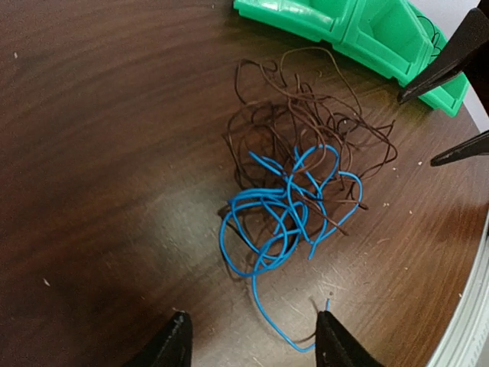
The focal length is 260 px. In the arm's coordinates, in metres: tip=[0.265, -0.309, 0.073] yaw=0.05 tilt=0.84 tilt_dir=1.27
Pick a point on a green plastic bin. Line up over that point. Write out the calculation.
Green plastic bin: at (386, 38)
Spot straight below the gripper: (217, 307)
Error right in the image ≈ 0.226 m
Error up in the image ≈ 0.341 m
Image right, in the arm's axes = (cos(yaw), sin(yaw)) = (cos(0.05), sin(0.05)) = (0.999, 0.050)
Image up, in the arm's axes = (-sin(yaw), cos(yaw)) = (-0.050, 0.999)
Move = error right * image right + error up * image up = 0.226 * (0.999, 0.050) + 0.341 * (-0.050, 0.999) = (0.209, 0.352) m
New position = tip + move = (0.265, -0.309) + (0.209, 0.352) = (0.474, 0.043) m
Length of the move = sqrt(0.209^2 + 0.352^2) = 0.409 m
Lined up already (within 0.02 m)? 0.409 >= 0.02, so no
